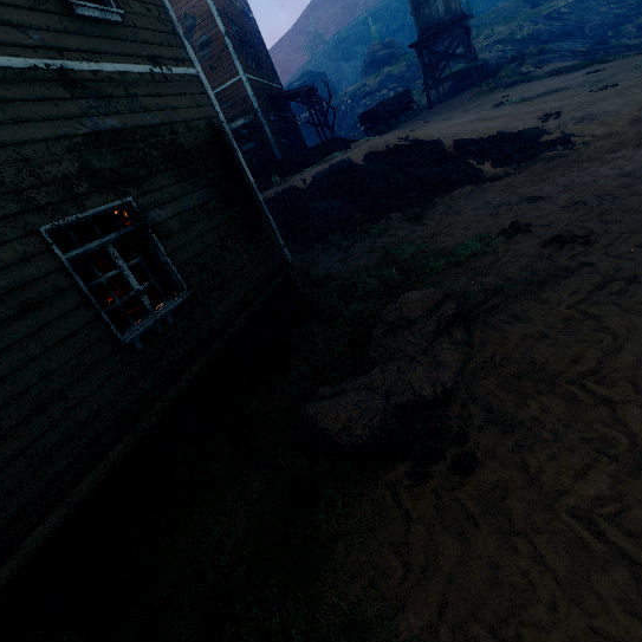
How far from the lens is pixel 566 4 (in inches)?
1244

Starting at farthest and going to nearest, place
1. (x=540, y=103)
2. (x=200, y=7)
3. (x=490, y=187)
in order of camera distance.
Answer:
(x=200, y=7)
(x=540, y=103)
(x=490, y=187)

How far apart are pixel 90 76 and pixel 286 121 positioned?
19.8 meters

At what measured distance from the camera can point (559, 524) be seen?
2601mm

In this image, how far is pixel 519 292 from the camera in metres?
5.44

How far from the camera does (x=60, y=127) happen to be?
4464 millimetres

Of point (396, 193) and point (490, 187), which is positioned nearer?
point (490, 187)

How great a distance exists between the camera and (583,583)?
7.49ft

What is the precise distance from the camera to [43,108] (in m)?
4.32

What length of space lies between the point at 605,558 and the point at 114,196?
19.6 ft

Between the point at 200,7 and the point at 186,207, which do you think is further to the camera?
the point at 200,7

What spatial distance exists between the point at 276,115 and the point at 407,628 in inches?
908

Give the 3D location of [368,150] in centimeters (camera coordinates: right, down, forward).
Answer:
(169, -612, 1381)

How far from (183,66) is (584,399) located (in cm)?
786

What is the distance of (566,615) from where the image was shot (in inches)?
85.6

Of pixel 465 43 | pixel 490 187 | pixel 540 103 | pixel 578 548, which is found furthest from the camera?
pixel 465 43

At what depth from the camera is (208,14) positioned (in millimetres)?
16938

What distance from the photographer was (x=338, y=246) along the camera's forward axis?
12.6 metres

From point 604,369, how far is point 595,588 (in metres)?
2.05

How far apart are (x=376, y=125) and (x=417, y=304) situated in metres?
21.6

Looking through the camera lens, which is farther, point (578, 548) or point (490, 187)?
point (490, 187)

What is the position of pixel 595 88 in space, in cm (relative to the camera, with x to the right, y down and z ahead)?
(932, -792, 1333)

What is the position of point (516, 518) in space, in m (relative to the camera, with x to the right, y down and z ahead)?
(1.41, 1.43, 2.75)
